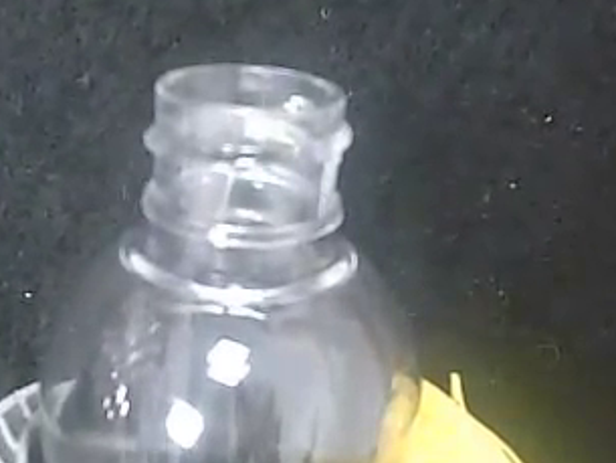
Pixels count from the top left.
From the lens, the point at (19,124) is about 15.1 cm away.
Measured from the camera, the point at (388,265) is 16.1 cm away.
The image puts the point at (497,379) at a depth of 16.4 cm.
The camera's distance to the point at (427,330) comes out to 16.2 cm.
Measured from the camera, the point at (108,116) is 15.3 cm away.
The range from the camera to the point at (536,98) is 16.3 cm.
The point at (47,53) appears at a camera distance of 15.1 cm.
